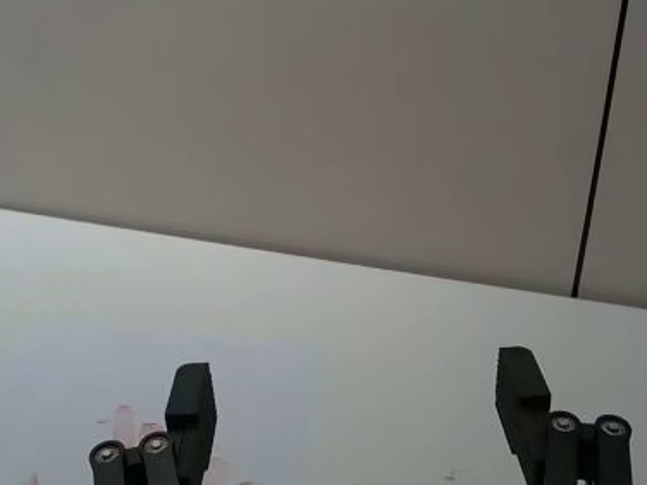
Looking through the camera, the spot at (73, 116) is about 23.0 in away.
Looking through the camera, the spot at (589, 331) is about 19.4 in away.
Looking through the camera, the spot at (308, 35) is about 19.6 in away.
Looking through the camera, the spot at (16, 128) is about 23.9 in away.
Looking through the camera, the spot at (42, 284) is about 21.2 in away.
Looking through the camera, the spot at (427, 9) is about 18.4 in away.
